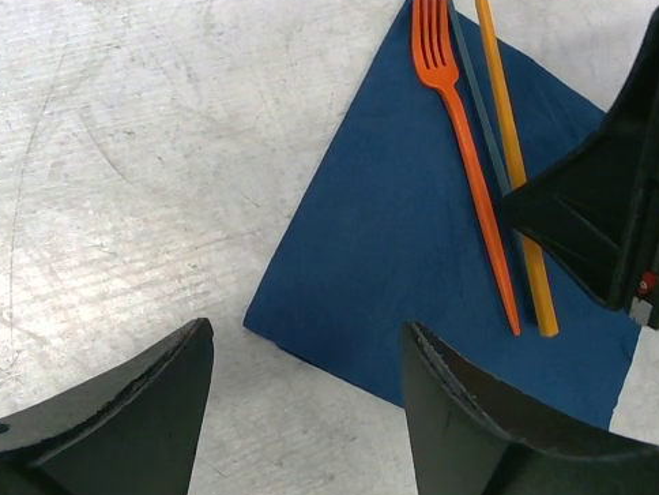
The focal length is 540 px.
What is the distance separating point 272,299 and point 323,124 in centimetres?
8.8

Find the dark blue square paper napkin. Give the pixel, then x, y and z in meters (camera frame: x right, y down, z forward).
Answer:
(396, 248), at (0.033, 0.001, 0.263)

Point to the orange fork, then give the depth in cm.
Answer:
(467, 168), 27.3 cm

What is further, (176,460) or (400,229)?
(400,229)

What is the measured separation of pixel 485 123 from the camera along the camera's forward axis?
280 millimetres

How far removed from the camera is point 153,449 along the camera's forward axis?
0.316 feet

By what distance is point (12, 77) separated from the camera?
229 mm

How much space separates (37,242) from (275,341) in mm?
110

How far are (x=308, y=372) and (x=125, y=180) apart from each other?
0.391ft

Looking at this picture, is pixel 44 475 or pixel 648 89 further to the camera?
pixel 648 89

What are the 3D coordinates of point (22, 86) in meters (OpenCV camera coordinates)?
(-0.132, -0.069, 0.229)

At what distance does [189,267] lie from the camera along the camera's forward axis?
0.783ft

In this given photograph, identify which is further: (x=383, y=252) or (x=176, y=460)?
(x=383, y=252)

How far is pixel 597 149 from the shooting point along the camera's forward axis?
0.192m

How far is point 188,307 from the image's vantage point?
23.7cm

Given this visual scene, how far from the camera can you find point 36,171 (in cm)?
22.7

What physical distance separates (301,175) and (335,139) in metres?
0.025

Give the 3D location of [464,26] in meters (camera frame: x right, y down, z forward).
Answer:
(0.072, -0.117, 0.288)

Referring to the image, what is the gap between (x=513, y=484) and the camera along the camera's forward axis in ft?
0.195
